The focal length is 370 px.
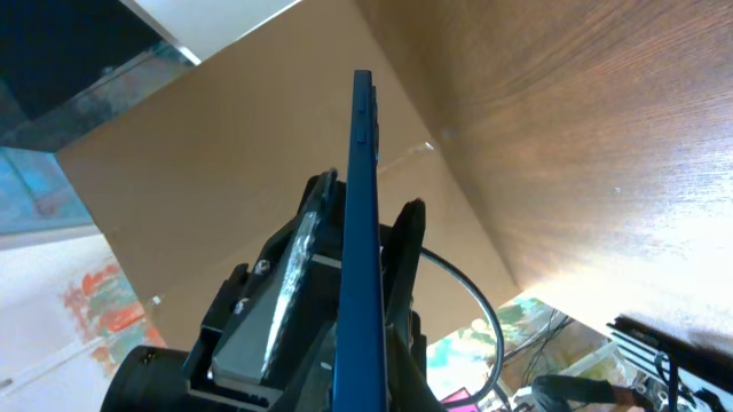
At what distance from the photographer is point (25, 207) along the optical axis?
1687 millimetres

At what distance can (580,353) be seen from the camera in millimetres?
2068

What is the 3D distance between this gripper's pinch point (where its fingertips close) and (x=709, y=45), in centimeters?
27.2

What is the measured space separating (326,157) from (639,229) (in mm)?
593

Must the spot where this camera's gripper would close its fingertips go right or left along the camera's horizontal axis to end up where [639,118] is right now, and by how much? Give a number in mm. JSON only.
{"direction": "right", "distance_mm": 218}

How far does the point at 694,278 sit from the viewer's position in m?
0.33

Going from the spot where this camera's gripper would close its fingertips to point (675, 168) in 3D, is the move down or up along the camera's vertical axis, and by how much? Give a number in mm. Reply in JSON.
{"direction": "up", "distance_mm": 63}

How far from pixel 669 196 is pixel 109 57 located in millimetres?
986

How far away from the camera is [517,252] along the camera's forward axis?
0.72 meters

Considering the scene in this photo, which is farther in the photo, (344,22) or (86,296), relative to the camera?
(86,296)

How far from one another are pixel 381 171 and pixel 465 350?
1869 millimetres

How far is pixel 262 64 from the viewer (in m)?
0.82

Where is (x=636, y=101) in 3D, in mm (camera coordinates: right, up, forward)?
(210, 80, 284)

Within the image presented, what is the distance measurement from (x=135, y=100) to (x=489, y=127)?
80.8 centimetres

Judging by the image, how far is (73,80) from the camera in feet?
2.68

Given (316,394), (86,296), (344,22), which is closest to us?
(316,394)

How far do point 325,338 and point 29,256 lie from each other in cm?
221.6

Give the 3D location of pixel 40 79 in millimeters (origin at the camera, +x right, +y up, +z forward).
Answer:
(-687, 268, 784)

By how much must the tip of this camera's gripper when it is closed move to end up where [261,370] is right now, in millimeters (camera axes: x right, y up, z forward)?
(-37, -25, 40)

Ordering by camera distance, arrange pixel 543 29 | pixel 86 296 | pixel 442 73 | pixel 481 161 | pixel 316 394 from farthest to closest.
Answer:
pixel 86 296 → pixel 481 161 → pixel 442 73 → pixel 543 29 → pixel 316 394

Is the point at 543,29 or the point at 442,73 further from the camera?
the point at 442,73

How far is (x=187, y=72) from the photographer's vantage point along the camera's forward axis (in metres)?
0.83

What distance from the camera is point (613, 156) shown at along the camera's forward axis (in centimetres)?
33.8

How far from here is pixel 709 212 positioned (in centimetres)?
27.9

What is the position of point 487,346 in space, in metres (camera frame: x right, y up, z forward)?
(0.767, -0.873, 2.291)

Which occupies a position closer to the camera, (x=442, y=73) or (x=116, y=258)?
(x=442, y=73)

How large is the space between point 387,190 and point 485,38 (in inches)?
17.21
